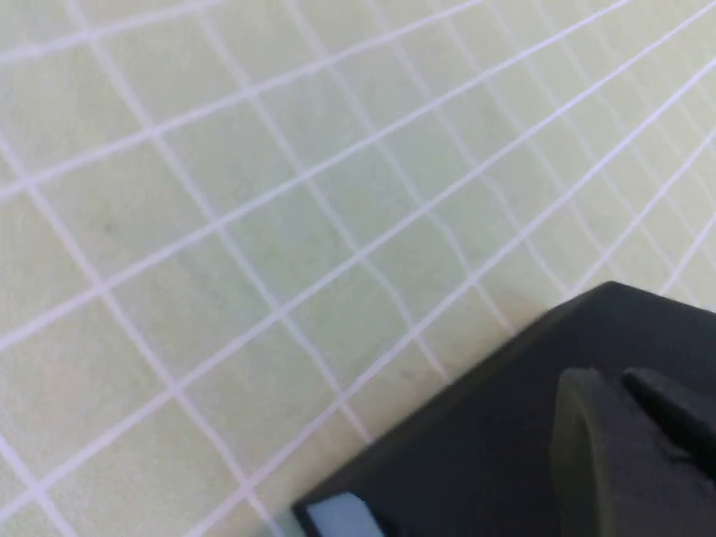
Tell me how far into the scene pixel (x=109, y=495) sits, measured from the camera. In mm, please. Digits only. 190
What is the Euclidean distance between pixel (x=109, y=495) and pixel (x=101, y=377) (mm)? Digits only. 33
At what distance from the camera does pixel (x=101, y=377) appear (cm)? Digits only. 20
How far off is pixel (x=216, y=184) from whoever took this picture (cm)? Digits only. 24
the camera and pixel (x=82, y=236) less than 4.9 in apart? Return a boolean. false
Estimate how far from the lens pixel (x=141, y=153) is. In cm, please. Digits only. 23
